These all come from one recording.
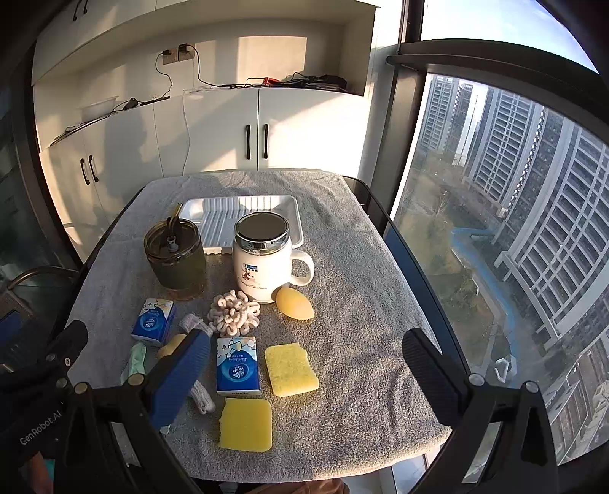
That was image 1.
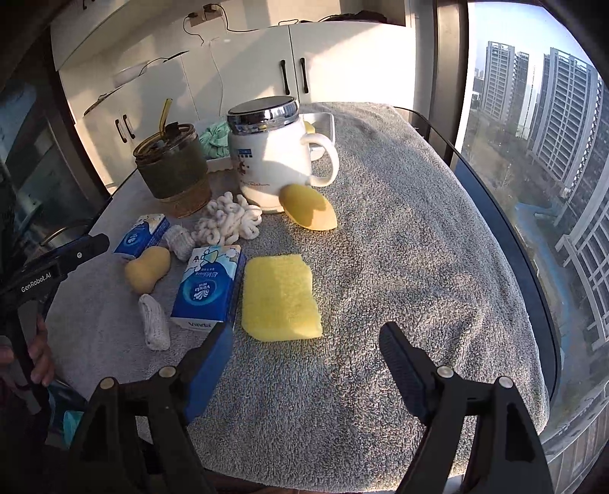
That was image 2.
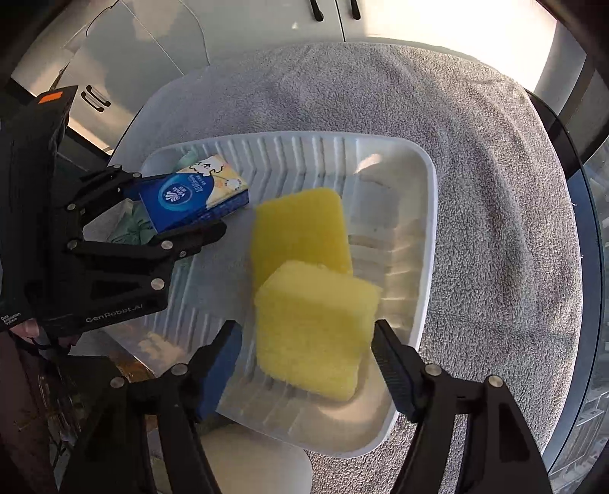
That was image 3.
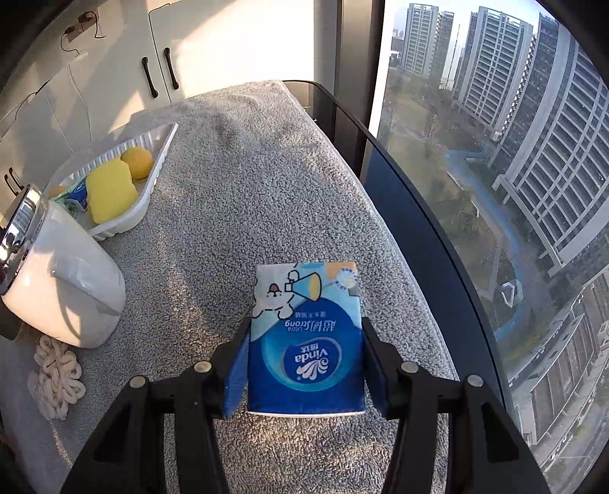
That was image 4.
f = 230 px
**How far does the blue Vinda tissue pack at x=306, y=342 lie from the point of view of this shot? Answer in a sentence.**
The depth is 0.09 m.

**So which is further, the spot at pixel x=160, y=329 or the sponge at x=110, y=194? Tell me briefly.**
Probably the sponge at x=110, y=194.

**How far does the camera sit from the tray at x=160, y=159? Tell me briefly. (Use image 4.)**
0.19 m.

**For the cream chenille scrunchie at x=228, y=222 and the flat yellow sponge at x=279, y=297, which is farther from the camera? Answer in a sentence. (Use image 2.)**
It's the cream chenille scrunchie.

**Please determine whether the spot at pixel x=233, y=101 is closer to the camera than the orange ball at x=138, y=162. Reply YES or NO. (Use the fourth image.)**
NO

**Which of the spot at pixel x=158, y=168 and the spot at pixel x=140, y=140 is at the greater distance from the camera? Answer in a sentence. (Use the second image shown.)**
The spot at pixel x=140, y=140 is more distant.

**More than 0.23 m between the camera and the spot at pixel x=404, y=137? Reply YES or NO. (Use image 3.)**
NO

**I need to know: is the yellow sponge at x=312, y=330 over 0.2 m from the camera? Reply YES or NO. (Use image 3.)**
NO

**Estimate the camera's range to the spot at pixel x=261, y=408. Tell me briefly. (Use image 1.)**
Looks like 0.22 m.

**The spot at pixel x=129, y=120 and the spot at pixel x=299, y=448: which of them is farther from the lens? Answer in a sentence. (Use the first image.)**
The spot at pixel x=129, y=120, it's more distant.

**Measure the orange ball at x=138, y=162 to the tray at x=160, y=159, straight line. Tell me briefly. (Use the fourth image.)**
Roughly 0.05 m in a straight line.

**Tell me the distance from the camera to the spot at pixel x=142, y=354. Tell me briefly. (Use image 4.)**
Approximately 0.13 m.

